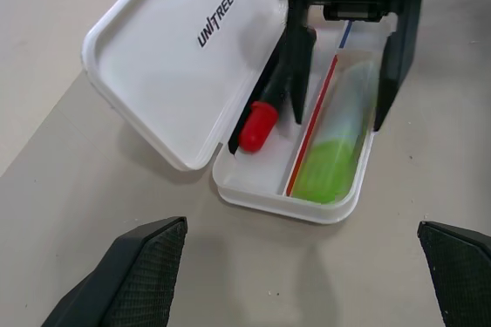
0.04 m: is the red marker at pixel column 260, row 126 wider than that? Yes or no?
no
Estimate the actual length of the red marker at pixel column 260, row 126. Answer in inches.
1.4 in
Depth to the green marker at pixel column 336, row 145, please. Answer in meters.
0.210 m
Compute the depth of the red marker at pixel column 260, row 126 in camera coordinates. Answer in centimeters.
22.8 cm
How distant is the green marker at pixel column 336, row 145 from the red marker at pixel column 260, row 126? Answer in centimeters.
5.3 cm
